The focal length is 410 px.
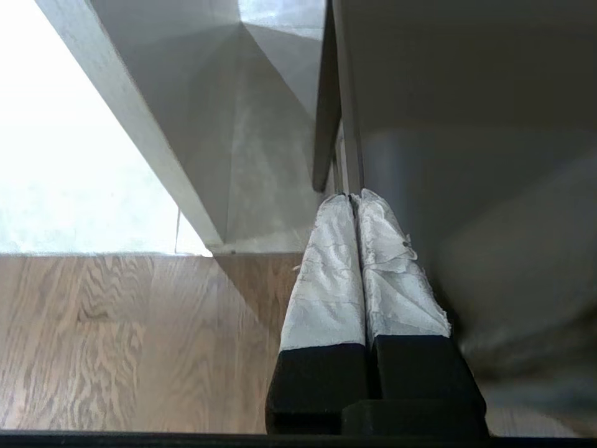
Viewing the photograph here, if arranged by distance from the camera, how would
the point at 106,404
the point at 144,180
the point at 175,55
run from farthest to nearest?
the point at 144,180
the point at 106,404
the point at 175,55

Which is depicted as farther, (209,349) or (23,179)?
(23,179)

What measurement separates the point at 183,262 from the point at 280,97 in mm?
456

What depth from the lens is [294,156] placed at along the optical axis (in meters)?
0.924

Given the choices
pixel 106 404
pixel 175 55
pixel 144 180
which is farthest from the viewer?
pixel 144 180

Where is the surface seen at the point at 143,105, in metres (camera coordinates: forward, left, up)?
(0.420, 0.158, 0.121)

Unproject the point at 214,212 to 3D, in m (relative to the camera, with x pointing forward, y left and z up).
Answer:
(0.739, 0.151, 0.021)

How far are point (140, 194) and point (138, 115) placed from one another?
1.613 feet

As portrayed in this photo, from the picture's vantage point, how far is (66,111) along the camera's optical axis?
97.2cm

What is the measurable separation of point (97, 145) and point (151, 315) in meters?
0.419

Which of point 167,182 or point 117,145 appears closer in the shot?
point 167,182

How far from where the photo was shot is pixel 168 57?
493mm

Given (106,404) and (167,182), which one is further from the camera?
(106,404)

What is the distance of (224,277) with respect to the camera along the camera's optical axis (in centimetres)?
82.3

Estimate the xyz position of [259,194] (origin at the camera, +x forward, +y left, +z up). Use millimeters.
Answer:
(888, 84, 65)

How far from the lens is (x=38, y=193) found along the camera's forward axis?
89.3cm

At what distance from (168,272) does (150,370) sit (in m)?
0.189

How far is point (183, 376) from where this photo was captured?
29.82 inches

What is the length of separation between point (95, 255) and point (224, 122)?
38.1 centimetres

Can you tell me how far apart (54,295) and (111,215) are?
0.191 metres

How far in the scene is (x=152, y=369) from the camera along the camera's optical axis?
762 mm

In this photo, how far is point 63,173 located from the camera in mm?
911

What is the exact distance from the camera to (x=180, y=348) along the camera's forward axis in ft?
2.544
